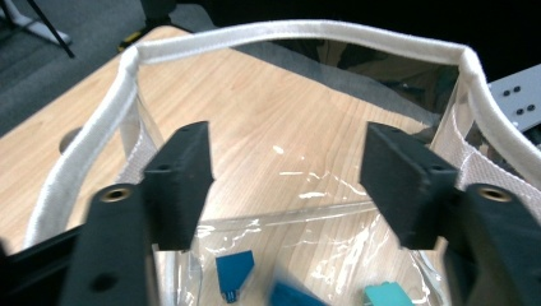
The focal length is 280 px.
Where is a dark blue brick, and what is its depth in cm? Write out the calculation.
Location: (235, 270)
Opposite edges: (219, 279), (248, 275)
Apparent size = sqrt((248 - 219)**2 + (279 - 275)**2) = 29 px
Real size ~ 2.4 cm
Depth = focal length * real size / apparent size = 280 * 2.4 / 29 = 23.2 cm
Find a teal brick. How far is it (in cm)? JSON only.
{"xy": [388, 293], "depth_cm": 23.6}
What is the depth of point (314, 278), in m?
0.259
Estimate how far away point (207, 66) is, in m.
0.423
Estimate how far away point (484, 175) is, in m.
0.129
